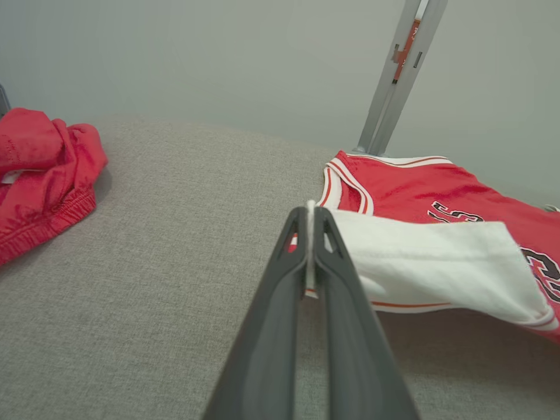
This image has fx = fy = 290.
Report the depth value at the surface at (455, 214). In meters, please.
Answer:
0.333 meters
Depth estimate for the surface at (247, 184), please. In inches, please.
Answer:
12.9 inches
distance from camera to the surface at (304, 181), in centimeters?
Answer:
35.1 centimeters
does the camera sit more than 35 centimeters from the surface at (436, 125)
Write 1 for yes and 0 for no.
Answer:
1
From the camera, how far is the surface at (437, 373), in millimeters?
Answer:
199 millimeters
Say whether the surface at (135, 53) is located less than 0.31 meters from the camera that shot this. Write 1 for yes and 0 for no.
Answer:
0
